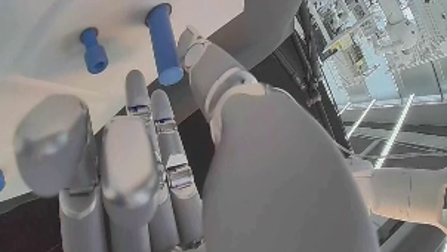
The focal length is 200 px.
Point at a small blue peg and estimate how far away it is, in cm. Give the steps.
Location: (93, 46)
Edge pixels: (86, 28), (100, 72)
Size in pixels = sqrt((100 - 86)**2 + (72 - 28)**2) = 46 px
Actual size ~ 2.5 cm
Distance = focal length * actual size / size in pixels = 200 * 2.5 / 46 = 10.9 cm
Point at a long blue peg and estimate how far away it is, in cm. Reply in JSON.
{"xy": [163, 43], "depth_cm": 12.2}
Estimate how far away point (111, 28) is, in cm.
11.7
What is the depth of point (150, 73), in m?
0.219
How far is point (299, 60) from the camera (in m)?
0.693
